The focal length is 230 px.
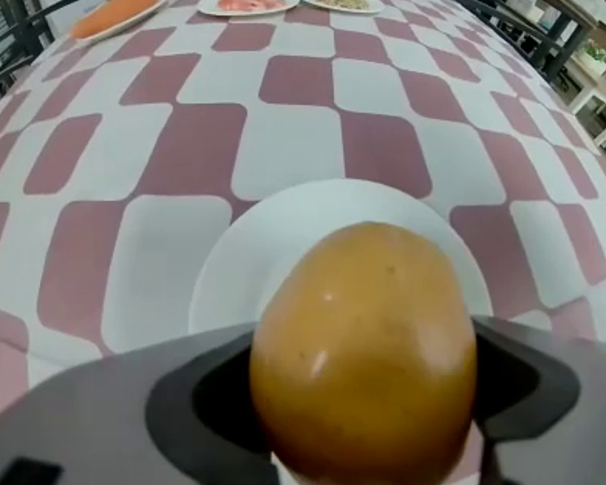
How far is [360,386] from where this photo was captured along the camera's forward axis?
0.210 ft

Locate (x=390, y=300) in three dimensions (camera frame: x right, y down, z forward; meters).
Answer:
(0.025, 0.018, 0.067)

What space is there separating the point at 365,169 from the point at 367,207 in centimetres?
3.7

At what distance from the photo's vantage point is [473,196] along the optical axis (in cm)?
14.1

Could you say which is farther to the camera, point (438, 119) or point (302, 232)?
point (438, 119)

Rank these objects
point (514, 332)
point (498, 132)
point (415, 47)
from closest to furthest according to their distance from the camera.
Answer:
point (514, 332) < point (498, 132) < point (415, 47)

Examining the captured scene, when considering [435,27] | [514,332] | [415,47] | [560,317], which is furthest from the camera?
[435,27]

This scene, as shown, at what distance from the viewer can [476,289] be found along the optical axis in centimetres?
10.9

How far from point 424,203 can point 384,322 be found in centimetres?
10.7

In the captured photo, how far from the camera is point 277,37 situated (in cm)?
21.3

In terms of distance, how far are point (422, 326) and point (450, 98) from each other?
247mm

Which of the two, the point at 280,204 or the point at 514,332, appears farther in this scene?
the point at 280,204

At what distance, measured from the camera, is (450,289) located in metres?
0.072

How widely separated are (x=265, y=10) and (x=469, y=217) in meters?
0.358

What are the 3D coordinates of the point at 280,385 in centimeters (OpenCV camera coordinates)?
(-0.9, 4.7, 7.4)

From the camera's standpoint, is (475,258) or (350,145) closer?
(475,258)

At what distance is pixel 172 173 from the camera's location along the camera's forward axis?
0.147 meters

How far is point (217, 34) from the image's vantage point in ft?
0.707

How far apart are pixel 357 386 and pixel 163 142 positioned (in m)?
0.186

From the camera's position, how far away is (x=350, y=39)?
0.218 metres

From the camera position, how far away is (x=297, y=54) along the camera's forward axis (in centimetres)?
19.8

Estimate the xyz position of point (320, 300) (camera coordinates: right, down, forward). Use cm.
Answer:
(0.5, 1.8, 7.3)

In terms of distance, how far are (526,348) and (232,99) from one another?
236 millimetres
